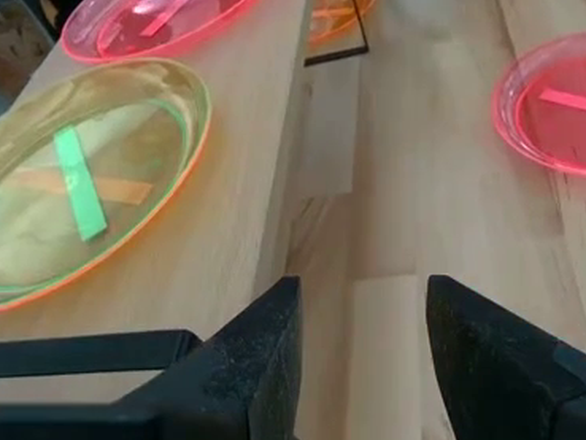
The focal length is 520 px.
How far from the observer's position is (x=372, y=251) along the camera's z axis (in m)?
0.35

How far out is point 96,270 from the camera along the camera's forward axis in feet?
0.69

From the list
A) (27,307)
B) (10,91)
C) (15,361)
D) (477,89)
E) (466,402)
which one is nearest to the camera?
(466,402)

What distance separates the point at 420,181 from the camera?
1.242 ft

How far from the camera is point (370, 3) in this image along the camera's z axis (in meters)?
0.55

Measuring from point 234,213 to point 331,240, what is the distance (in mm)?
173

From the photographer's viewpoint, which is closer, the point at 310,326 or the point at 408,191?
the point at 310,326

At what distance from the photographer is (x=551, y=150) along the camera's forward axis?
35.4 cm

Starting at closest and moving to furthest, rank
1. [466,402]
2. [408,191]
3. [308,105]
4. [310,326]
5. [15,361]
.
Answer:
[466,402] → [15,361] → [310,326] → [408,191] → [308,105]

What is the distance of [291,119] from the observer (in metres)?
0.24

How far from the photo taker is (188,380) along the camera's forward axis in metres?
0.06

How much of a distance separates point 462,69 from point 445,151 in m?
0.10

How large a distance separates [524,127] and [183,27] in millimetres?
255

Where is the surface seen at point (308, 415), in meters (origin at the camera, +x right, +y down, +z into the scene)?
(0.010, 0.112, 0.298)

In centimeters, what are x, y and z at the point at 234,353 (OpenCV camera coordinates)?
(-0.8, 1.8, 7.1)

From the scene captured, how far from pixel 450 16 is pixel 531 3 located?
76mm

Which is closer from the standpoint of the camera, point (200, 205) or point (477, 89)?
point (200, 205)

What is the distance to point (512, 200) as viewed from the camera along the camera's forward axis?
13.42 inches

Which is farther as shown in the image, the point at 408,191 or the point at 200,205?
the point at 408,191

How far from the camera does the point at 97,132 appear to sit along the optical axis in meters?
0.28

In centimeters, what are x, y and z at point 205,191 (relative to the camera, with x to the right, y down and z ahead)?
(-3.7, -1.2, 22.1)

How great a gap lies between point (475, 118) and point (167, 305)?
30.6 cm
